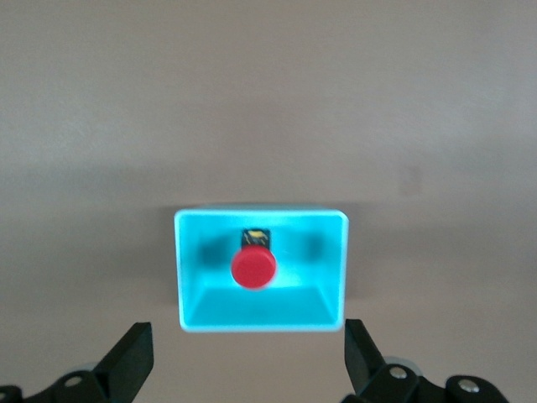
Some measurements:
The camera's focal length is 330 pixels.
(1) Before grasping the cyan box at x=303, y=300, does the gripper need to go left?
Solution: no
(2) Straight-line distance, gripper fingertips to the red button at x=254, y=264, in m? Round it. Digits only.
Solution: 0.10
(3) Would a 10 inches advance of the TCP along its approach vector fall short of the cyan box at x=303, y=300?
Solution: no
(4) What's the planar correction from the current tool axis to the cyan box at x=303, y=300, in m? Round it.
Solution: 0.04 right, 0.05 down
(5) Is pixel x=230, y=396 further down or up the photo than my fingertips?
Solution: down
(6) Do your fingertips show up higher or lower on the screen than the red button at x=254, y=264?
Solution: lower
